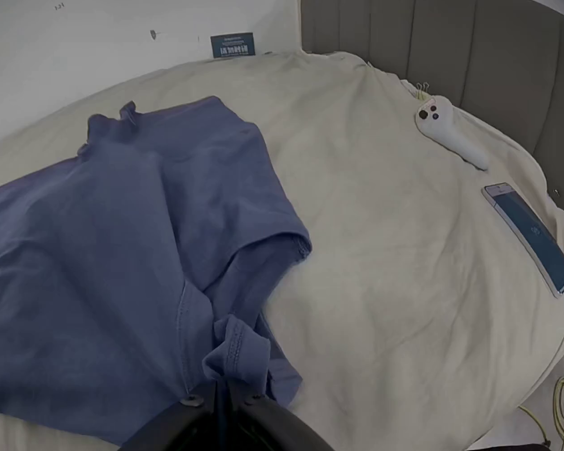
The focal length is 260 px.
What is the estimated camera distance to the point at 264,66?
0.599 meters

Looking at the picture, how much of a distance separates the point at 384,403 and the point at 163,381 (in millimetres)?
115

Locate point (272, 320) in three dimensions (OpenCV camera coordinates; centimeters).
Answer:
(-0.4, 5.1, 13.3)

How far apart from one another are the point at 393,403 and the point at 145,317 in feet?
0.470

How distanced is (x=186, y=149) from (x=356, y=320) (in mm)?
220

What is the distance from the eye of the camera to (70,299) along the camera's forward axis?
123 mm

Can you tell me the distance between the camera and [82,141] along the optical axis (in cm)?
31.8

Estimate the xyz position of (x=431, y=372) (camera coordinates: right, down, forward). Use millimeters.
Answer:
(89, 75, 114)

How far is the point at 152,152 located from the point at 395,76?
50.2 centimetres

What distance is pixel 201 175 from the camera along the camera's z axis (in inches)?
8.06

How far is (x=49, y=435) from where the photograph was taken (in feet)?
0.214

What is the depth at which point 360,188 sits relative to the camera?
218 millimetres

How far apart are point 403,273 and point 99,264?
0.667 feet

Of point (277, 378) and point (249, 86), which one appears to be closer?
point (277, 378)

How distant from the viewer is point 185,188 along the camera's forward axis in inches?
7.61

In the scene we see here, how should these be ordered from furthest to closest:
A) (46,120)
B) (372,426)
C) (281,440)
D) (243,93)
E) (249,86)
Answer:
(46,120) > (249,86) > (243,93) > (372,426) > (281,440)

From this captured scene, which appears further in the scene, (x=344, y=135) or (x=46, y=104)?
(x=46, y=104)

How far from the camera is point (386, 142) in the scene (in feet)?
0.931

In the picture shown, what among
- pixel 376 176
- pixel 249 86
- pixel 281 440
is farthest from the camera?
pixel 249 86

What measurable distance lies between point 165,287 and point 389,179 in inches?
8.33

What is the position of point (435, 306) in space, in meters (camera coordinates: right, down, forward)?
(0.101, 0.046, 0.142)

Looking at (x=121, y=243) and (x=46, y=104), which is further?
(x=46, y=104)

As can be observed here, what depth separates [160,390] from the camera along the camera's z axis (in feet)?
0.328
